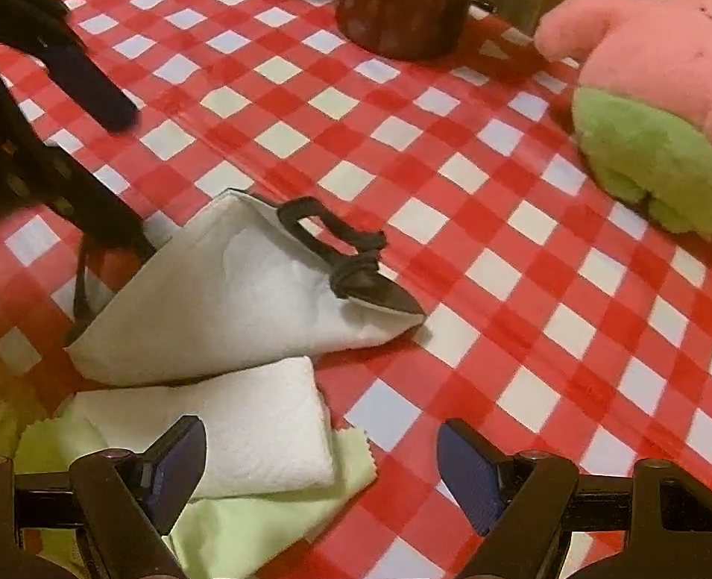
Estimate the real-world distance between the checked tablecloth @ x=472, y=227 and the surface at x=249, y=223.
a) 484 mm
b) 257 mm
c) 136 mm
-> c
The folded white towel @ x=263, y=436 further away than the checked tablecloth @ x=472, y=227?
a) Yes
b) No
-> b
From where this photo was taken, how far away is the surface at x=449, y=286?
a) 140 mm
b) 298 mm
-> b
